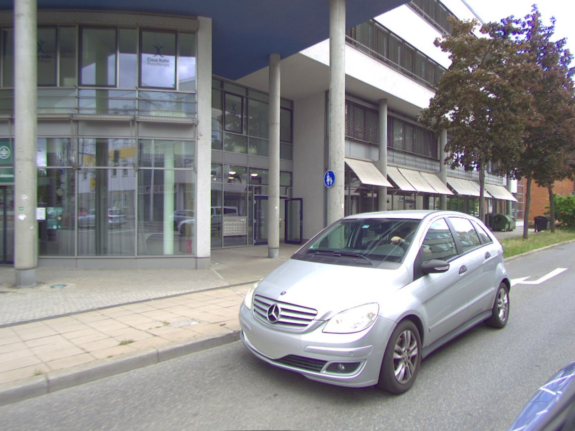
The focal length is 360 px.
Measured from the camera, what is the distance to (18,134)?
23.7 feet

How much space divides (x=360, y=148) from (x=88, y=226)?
12515mm

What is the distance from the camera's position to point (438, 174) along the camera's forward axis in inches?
924

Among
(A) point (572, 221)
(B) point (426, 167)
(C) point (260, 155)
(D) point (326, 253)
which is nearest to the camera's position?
(D) point (326, 253)

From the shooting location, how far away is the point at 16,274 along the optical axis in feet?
24.1

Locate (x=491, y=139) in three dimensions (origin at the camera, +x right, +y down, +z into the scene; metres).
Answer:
(7.75, -2.79, 14.11)

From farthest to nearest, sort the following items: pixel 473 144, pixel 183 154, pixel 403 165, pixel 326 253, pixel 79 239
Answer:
1. pixel 403 165
2. pixel 473 144
3. pixel 183 154
4. pixel 79 239
5. pixel 326 253

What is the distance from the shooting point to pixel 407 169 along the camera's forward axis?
20314 mm

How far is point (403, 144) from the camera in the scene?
803 inches

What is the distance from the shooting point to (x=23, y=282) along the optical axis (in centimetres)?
733

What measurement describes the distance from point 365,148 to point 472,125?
483 centimetres

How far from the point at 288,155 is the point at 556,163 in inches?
561

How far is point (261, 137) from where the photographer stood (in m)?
16.5

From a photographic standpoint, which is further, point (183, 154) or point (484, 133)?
point (484, 133)

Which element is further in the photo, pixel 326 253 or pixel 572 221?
pixel 572 221

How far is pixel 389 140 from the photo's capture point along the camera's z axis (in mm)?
20160

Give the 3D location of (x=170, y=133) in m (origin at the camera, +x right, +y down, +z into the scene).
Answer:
(-3.33, -2.25, 9.93)

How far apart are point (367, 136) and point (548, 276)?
10356 millimetres

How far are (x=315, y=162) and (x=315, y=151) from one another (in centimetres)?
56

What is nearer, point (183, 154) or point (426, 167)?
point (183, 154)

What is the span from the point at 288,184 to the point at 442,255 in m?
14.2

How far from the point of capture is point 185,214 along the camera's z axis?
1147 cm

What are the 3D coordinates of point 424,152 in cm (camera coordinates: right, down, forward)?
(826, -368, 2214)
